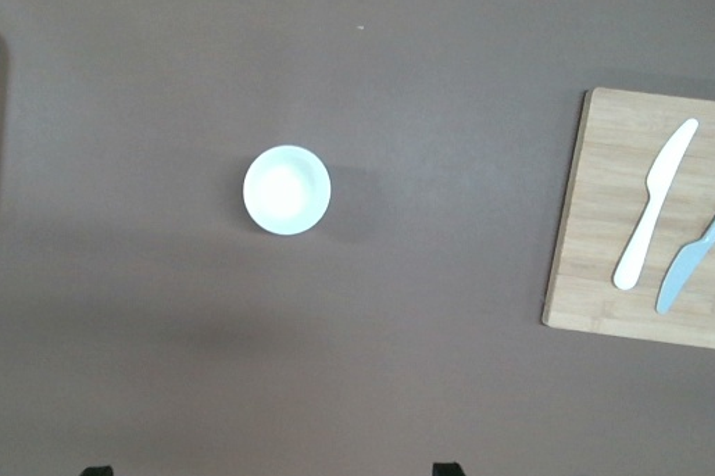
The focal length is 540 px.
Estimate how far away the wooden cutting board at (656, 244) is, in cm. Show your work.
Physical span ~ 23.8 cm
Edge pixels: (645, 337), (674, 97)
Span in the image = sqrt((674 - 645)**2 + (337 - 97)**2) = 242 px
Depth = focal length * physical span / span in the image = 540 * 23.8 / 242 = 53.1 cm
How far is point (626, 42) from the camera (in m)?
0.517
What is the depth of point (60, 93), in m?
0.545
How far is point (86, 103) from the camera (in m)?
0.545
